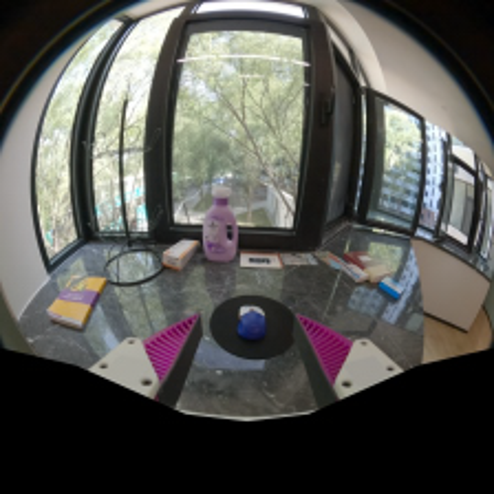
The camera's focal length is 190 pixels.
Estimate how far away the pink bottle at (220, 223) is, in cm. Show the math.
Physical span ≈ 26.9 cm
Opposite edges: (220, 186), (220, 261)
Span in the image = 261 − 186 = 75 px
Distance = focal length × physical span / span in the image = 190 × 26.9 / 75 = 68.1 cm
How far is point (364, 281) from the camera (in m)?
0.637
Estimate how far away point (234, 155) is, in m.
0.718
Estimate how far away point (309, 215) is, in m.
0.772
